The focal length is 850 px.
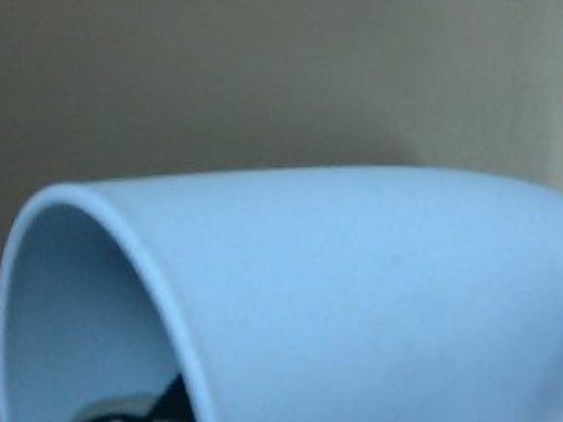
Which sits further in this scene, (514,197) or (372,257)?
(514,197)

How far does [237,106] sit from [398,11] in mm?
42

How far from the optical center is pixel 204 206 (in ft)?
0.398

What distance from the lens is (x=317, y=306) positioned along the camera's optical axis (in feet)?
0.370

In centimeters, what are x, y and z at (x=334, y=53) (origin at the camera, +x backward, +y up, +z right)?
(-17.9, 3.3, 1.1)

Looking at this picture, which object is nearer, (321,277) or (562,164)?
(321,277)

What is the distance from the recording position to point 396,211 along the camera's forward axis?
132 mm

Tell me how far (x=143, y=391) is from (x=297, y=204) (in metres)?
0.061

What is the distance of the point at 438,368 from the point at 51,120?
84 millimetres

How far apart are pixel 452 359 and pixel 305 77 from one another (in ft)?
0.253

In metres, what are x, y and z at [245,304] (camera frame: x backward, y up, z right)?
(-0.109, -0.012, -0.004)

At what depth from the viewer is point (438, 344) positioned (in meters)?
0.120

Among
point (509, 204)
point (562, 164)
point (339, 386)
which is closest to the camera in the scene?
point (339, 386)

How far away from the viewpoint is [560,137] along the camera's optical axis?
213mm

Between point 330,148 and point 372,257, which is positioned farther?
point 330,148

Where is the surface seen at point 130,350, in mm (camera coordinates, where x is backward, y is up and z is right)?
(-164, -25, -27)

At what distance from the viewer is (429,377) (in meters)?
0.118

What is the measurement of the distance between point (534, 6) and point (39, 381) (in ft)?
0.444

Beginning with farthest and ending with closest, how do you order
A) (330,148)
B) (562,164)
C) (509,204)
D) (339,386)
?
1. (562,164)
2. (330,148)
3. (509,204)
4. (339,386)

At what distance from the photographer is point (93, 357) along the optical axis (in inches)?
6.36

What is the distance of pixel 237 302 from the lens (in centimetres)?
10.9

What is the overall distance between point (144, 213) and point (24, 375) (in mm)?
56

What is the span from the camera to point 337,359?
0.364 ft
